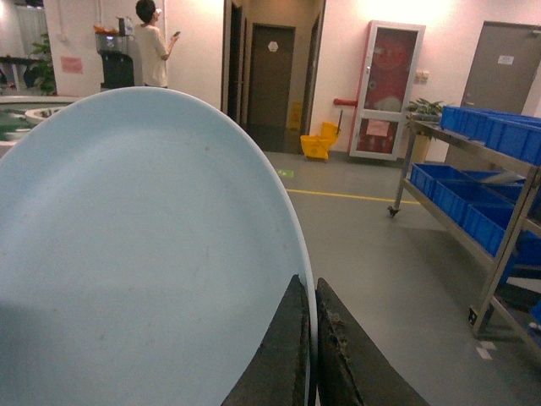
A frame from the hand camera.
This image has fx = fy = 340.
| farther from lens, the spot at (x=53, y=363) or the spot at (x=512, y=156) | The spot at (x=512, y=156). |
| the spot at (x=81, y=285) camera distance | 5.5 inches. |
| depth to the spot at (x=45, y=345) | 5.3 inches. |
| sensor-to-spot at (x=40, y=179) distance | 6.1 inches. |
